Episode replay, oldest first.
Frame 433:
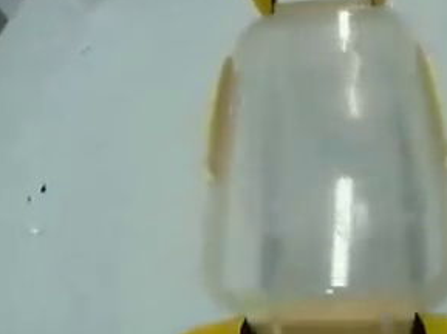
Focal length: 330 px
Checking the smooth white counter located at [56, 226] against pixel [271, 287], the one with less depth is pixel [271, 287].
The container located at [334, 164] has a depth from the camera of 199 mm.
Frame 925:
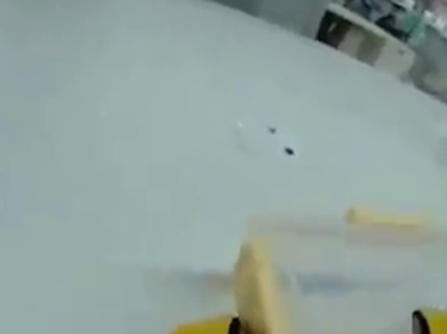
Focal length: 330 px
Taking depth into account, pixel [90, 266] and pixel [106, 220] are 35 mm apart.
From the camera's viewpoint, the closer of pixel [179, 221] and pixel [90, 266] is pixel [90, 266].
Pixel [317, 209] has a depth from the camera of 269 mm.
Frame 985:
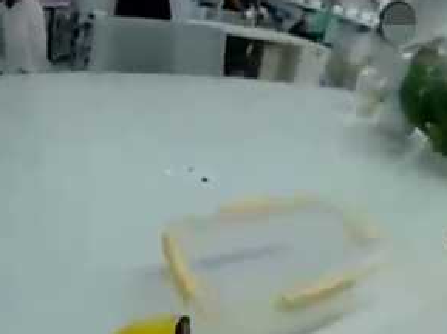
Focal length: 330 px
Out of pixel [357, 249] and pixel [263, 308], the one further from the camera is pixel [357, 249].
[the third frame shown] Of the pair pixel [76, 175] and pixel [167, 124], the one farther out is pixel [167, 124].
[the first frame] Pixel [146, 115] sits 331 mm from the camera.
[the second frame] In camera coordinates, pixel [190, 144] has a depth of 283 mm.
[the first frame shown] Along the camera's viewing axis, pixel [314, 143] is 209 mm out.
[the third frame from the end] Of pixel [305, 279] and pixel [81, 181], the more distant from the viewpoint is pixel [81, 181].
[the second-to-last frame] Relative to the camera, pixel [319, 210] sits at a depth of 268 mm.
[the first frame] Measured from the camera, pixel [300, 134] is 214 mm away.
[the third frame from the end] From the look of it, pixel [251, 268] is 196 mm from the camera.
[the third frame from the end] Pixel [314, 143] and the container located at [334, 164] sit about 20 mm from each other.
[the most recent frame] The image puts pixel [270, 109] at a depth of 823 mm.
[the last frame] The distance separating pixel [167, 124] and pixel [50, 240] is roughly 362 mm.
